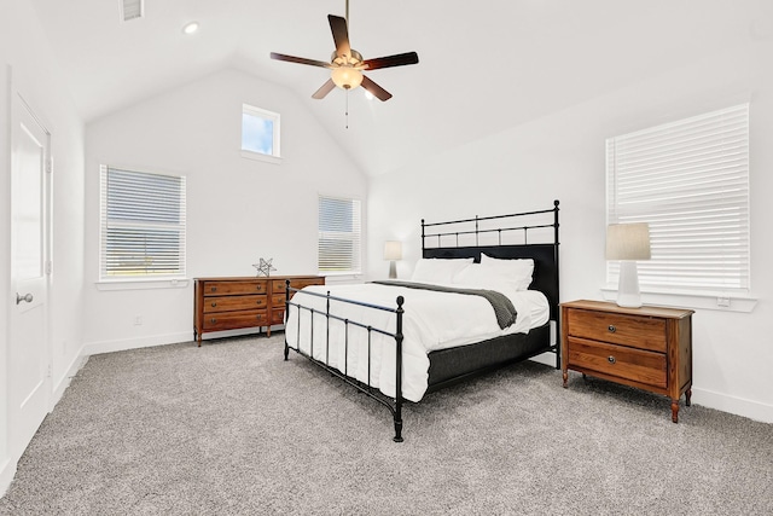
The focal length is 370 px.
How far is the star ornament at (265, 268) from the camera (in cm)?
525.0
